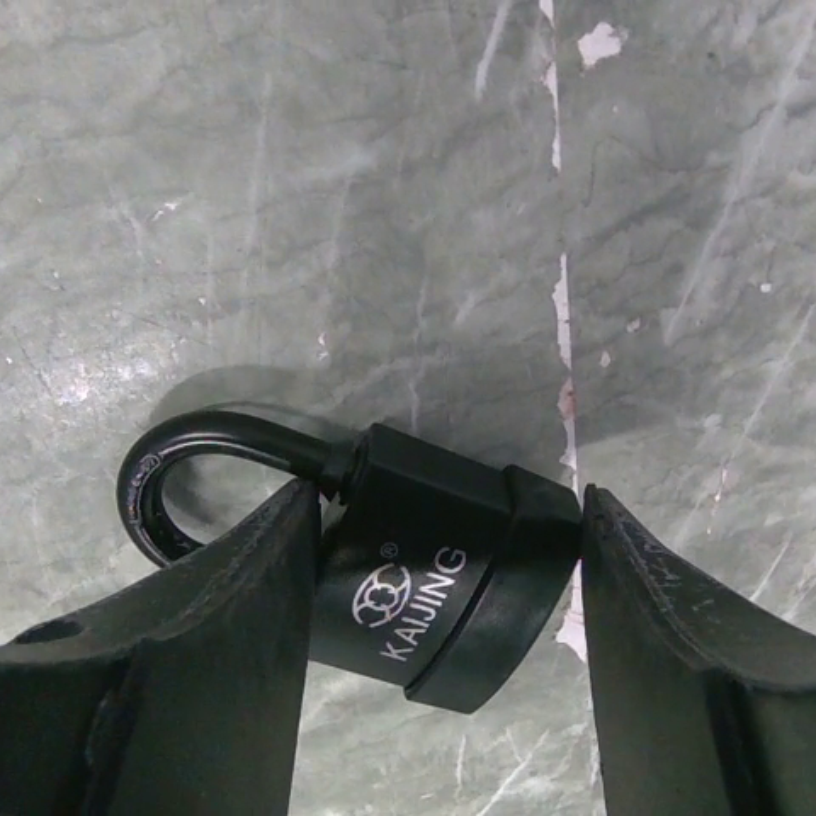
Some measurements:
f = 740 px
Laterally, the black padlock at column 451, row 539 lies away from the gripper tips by 0.1 cm to the left.
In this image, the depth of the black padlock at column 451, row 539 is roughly 14.3 cm.
